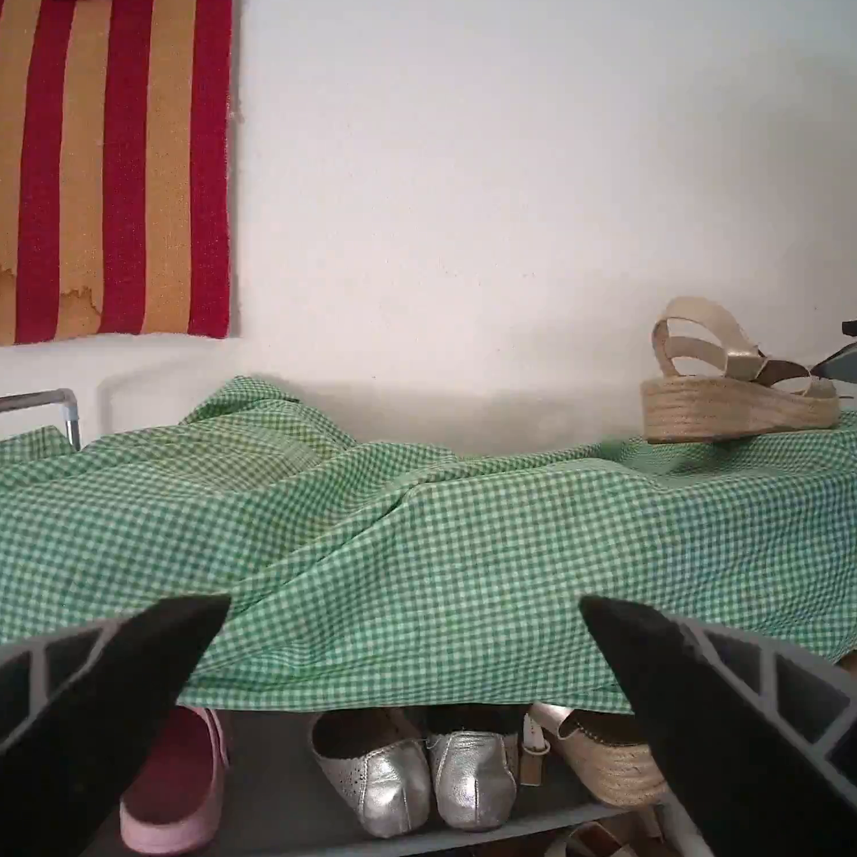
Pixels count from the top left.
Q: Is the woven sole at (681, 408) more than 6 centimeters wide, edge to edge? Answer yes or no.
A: No.
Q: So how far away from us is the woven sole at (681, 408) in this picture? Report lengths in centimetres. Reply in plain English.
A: That's 44.6 centimeters.
